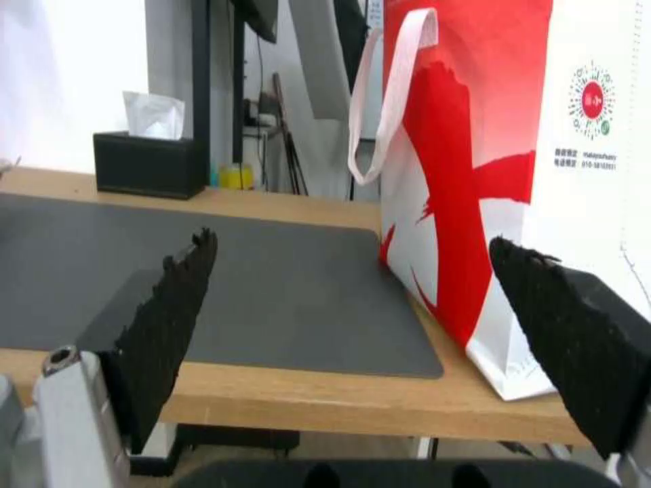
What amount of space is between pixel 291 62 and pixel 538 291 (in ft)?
10.001

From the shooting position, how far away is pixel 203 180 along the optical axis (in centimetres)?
81.5

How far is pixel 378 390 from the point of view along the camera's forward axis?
0.918 ft

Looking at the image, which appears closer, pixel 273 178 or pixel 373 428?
pixel 373 428

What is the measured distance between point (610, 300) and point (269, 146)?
2124 millimetres

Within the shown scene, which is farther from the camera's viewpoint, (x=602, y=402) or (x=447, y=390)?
(x=447, y=390)

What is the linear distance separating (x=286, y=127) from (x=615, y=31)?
2.663m

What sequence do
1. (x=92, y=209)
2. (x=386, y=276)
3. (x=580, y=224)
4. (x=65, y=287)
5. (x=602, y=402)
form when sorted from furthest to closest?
1. (x=92, y=209)
2. (x=386, y=276)
3. (x=65, y=287)
4. (x=580, y=224)
5. (x=602, y=402)

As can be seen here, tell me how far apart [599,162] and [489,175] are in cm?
8.6

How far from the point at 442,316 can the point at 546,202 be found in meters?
0.125

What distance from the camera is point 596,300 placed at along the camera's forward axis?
0.078 m

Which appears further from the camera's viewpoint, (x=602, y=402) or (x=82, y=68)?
(x=82, y=68)

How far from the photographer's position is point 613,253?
10.65 inches

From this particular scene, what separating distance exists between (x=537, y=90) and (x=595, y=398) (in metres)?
0.228

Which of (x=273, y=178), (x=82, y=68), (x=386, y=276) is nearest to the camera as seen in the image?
(x=386, y=276)

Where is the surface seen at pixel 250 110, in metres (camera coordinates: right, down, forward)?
(-0.520, -0.663, 2.115)

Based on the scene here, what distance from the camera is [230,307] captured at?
36.3cm

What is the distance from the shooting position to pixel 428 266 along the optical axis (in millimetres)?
339

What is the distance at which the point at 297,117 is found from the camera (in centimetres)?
297.3

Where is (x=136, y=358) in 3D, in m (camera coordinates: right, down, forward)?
(-0.043, 0.019, 0.072)

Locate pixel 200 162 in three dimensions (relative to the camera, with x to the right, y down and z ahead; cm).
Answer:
(-31.4, -15.1, 78.1)

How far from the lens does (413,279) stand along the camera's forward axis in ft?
1.230

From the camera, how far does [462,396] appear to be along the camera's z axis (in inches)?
11.19
